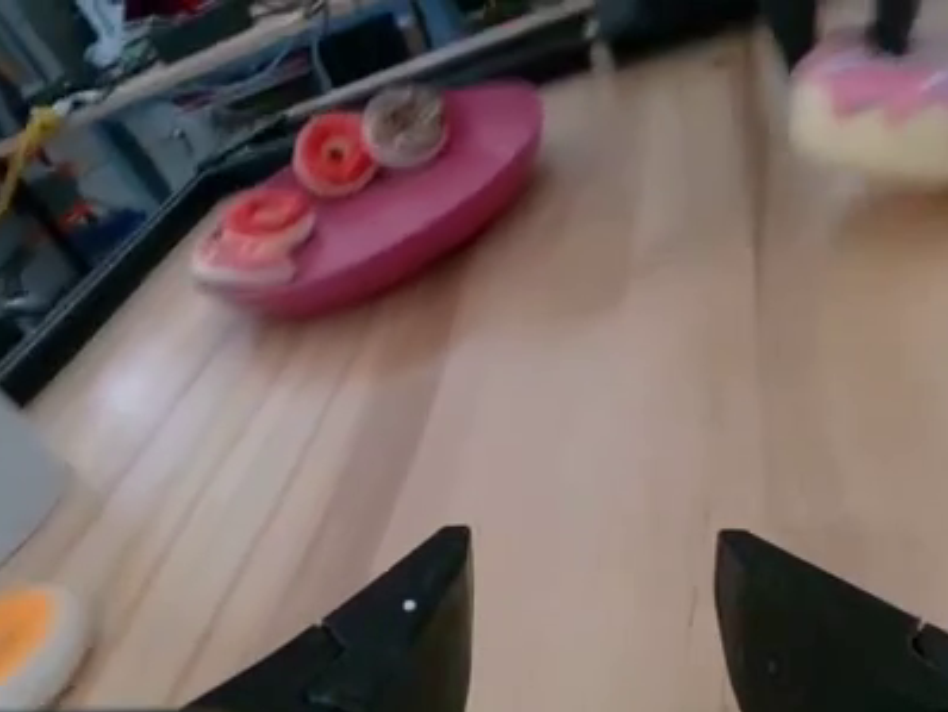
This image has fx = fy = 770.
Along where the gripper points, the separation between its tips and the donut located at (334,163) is 38.1 cm.
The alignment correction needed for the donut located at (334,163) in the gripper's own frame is 12.5 cm left and 5.2 cm up.
